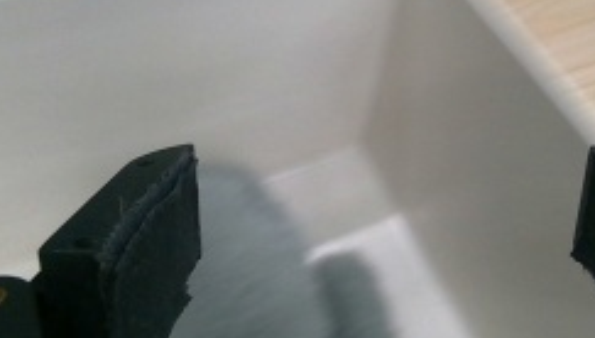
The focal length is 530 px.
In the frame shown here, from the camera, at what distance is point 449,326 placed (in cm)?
25.3

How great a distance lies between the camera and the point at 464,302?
0.820ft

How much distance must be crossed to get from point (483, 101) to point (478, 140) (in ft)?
0.06

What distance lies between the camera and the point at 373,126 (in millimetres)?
277

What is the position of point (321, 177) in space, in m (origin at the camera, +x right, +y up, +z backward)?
(0.014, -0.004, -0.291)

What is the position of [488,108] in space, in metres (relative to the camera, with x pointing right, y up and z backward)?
(0.068, 0.021, -0.184)

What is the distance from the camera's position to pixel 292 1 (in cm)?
19.4

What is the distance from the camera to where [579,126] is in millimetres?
148

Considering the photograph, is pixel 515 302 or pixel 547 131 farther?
pixel 515 302

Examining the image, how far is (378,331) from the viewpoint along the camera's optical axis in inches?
9.91

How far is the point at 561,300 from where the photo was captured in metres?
0.18

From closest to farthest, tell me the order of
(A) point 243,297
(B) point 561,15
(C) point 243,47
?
(C) point 243,47, (A) point 243,297, (B) point 561,15

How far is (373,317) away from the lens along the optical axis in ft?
0.84

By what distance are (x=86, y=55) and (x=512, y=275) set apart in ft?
0.58

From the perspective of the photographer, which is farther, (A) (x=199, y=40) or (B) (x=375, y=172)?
(B) (x=375, y=172)

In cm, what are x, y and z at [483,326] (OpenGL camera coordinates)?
(8.5, -7.2, -24.0)

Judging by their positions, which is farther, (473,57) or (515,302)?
(515,302)

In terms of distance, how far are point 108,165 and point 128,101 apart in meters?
0.04

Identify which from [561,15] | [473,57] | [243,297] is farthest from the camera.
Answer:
[561,15]

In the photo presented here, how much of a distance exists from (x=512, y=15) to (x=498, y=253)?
22.6cm

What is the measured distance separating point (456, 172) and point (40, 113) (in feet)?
0.53

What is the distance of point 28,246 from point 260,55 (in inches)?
5.47

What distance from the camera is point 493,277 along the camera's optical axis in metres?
0.22
